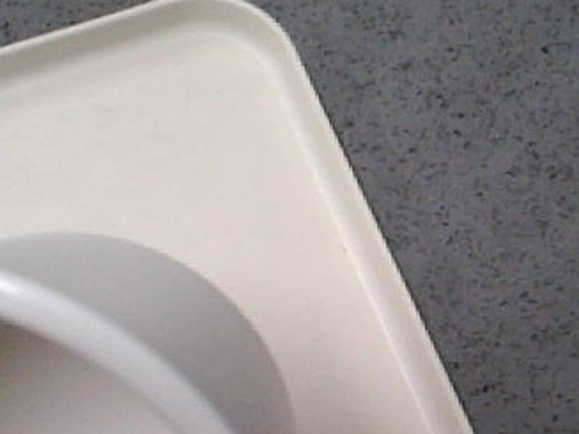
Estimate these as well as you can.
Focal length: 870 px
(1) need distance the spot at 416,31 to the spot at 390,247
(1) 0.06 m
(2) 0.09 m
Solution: 2
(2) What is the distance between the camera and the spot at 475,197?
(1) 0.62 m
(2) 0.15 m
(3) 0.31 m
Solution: 3
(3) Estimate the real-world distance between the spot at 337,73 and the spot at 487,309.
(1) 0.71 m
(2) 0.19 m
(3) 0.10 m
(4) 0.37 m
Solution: 3
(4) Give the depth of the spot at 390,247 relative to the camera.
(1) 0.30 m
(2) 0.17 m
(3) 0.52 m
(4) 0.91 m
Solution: 1
